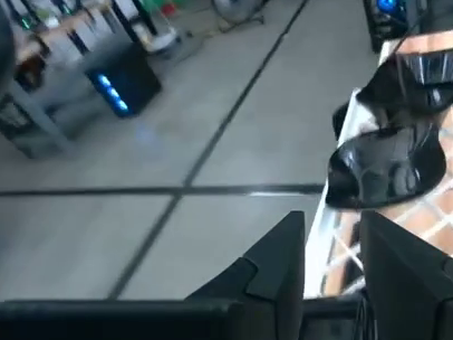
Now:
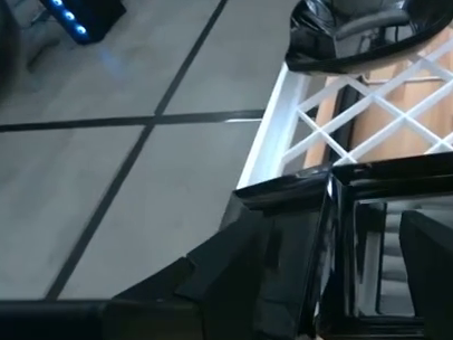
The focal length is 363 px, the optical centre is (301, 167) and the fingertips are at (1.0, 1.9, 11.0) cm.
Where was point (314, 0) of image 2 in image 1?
[349, 159]
